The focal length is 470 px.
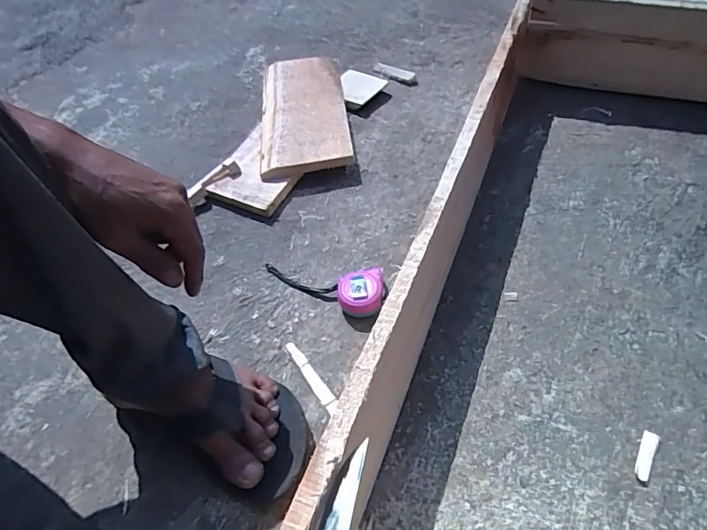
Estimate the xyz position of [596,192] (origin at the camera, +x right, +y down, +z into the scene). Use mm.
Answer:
(367, -110, 682)

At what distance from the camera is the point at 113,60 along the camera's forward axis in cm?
108.1

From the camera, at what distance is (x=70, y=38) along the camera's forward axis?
116.9 centimetres

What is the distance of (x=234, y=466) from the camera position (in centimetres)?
47.5

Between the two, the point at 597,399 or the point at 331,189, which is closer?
the point at 597,399

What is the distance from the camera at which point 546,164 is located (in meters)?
0.731

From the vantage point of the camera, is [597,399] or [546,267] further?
[546,267]

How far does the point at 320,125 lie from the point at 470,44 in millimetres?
425

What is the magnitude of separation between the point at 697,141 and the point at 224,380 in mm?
792

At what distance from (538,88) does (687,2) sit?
9.87 inches

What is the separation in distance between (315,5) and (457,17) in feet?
1.101

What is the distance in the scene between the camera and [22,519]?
51.6 centimetres

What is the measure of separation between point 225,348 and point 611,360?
18.22 inches

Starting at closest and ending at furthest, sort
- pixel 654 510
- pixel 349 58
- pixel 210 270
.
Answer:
pixel 654 510 → pixel 210 270 → pixel 349 58

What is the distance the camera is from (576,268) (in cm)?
60.9

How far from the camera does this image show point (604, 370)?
51.3 cm

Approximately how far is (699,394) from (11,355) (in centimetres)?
82.6

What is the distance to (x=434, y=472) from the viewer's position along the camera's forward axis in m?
0.477

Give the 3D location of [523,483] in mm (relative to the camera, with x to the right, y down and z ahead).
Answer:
(170, 218, 457)

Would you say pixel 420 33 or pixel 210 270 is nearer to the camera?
pixel 210 270

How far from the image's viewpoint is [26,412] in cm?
58.9

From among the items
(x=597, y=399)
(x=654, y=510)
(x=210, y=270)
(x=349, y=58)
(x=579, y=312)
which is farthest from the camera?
(x=349, y=58)

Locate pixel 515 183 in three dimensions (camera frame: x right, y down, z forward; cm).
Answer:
(25.1, -12.6, 71.2)
